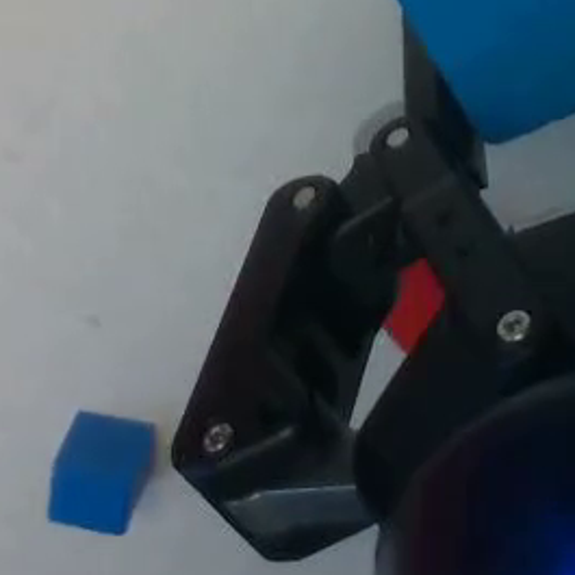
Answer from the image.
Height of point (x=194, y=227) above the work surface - 0.0 centimeters
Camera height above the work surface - 34.9 centimeters
